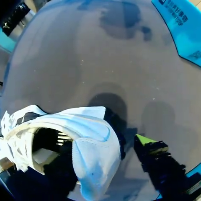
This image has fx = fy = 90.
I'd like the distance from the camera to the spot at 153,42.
14.4cm

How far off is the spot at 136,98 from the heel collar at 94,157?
12.1cm

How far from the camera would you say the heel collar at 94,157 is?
5.5cm

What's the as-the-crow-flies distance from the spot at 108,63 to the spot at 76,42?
9.3cm

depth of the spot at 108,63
15.1cm

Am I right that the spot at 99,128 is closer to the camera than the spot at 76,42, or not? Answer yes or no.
yes

